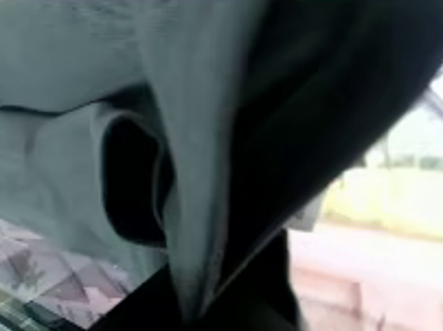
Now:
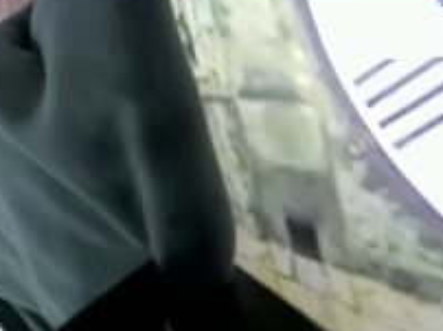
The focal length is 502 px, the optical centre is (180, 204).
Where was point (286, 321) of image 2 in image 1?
on the gripper
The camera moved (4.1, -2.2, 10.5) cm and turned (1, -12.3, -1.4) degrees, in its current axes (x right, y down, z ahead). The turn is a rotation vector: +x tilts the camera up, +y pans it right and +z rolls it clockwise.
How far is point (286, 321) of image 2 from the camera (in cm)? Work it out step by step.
In image 1: it moves with the camera, so can't triangulate
Depth ≈ 11.7 cm
